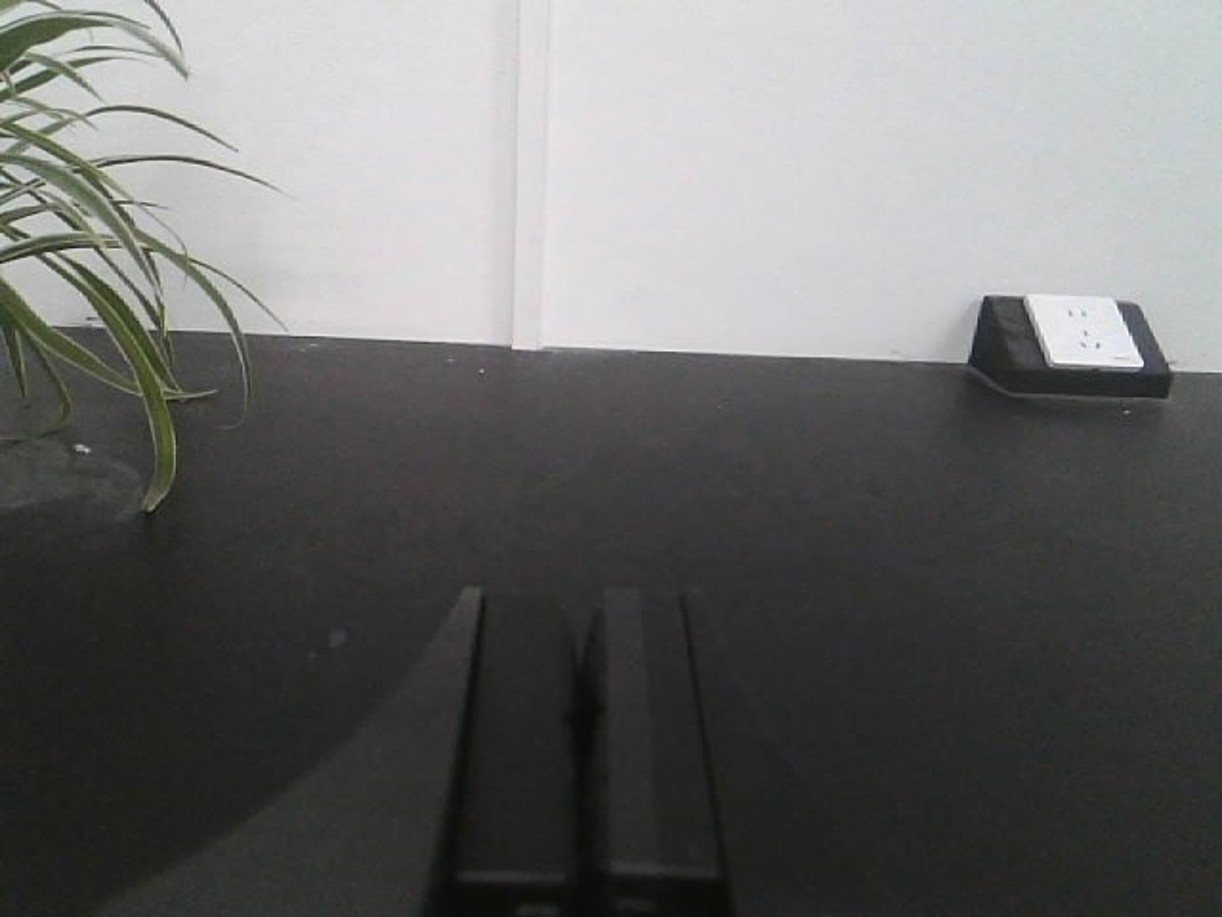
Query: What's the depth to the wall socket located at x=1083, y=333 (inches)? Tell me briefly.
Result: Depth: 34 in.
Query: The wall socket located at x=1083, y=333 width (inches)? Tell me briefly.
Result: Somewhere near 4 in.
